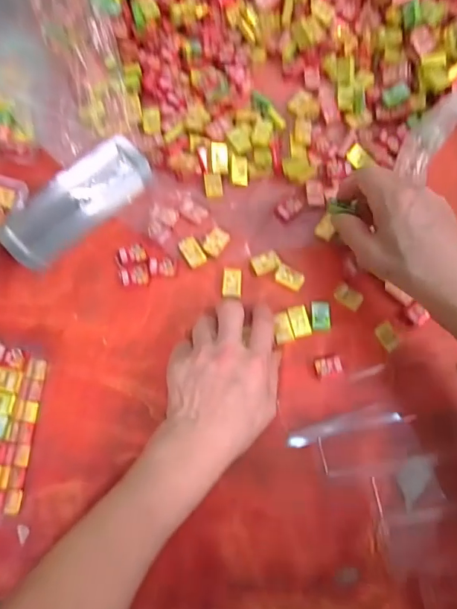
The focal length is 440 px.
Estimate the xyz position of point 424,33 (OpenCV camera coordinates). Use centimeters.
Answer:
(19.8, -27.3, 44.3)

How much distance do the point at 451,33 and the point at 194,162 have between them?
296 mm

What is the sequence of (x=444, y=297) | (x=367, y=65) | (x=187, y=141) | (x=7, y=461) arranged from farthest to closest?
(x=367, y=65) → (x=187, y=141) → (x=7, y=461) → (x=444, y=297)

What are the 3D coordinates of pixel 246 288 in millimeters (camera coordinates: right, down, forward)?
(17, -15, 402)

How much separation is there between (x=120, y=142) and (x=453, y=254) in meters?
0.290

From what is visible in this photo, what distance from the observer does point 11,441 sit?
0.343m

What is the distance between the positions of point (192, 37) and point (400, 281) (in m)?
0.342

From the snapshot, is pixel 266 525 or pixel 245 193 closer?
pixel 266 525

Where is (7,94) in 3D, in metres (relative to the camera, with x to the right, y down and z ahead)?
(-0.210, -0.198, 0.415)

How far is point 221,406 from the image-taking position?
320 mm

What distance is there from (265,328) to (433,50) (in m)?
0.340

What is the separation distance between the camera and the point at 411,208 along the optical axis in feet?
1.017

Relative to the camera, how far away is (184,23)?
46.0 cm

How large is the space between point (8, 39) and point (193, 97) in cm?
17.8

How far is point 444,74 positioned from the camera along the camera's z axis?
438 mm

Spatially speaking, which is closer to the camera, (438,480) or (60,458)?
(60,458)

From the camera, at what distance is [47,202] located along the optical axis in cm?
39.2

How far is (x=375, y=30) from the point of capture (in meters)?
0.462

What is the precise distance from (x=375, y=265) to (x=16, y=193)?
31.2 cm

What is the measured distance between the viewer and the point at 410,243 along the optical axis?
31.0 centimetres

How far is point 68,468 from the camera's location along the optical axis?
352mm

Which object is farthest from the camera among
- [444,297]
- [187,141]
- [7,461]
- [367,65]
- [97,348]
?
[367,65]

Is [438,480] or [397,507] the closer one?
[397,507]
